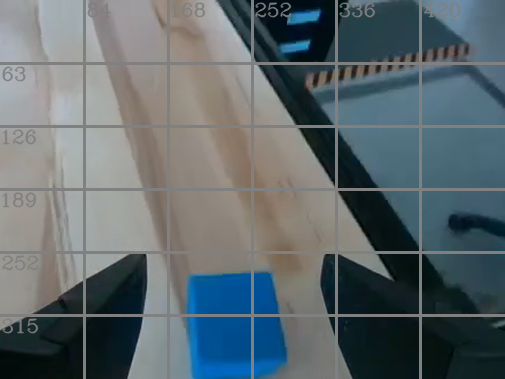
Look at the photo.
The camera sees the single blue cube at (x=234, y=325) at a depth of 5 in.
